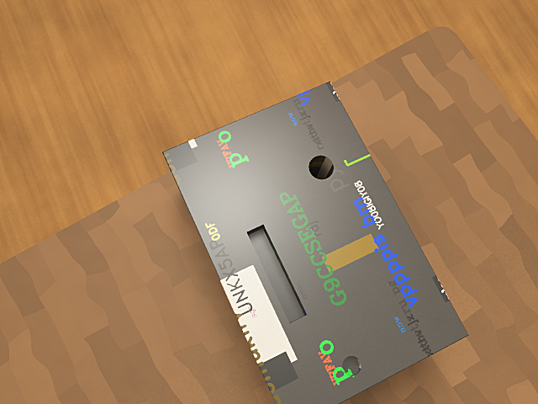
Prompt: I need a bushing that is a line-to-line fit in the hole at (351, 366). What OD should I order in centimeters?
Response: 0.9

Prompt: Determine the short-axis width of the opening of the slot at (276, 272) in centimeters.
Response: 1.0

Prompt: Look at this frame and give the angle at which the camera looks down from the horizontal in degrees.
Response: 76

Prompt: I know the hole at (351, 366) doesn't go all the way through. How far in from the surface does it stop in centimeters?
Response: 0.4

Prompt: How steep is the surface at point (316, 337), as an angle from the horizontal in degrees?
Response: 0

